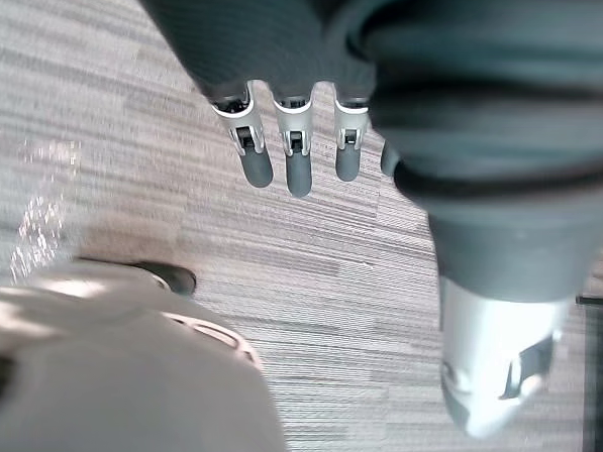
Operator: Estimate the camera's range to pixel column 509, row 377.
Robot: approx. 7.0 cm
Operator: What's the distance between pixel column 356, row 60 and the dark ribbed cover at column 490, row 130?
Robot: approx. 3.4 cm
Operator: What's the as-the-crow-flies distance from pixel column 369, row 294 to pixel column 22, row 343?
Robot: approx. 57.2 cm
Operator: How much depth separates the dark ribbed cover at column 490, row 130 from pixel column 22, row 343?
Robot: approx. 8.3 cm
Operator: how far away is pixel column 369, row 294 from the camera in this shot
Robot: approx. 63.3 cm
